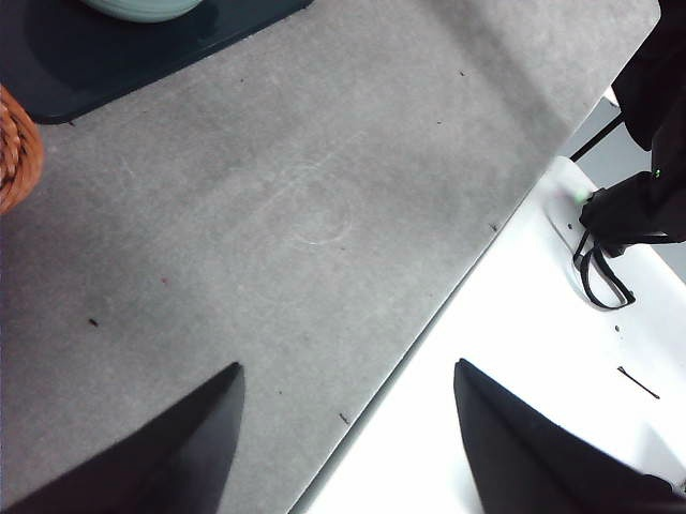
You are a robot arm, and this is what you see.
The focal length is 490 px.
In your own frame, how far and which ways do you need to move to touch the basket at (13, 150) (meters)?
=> The move is 0.151 metres to the left, 0.040 metres up and 0.115 metres forward.
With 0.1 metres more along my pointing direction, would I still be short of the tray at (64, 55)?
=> Yes
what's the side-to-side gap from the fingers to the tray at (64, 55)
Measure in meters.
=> 0.177 metres to the left.
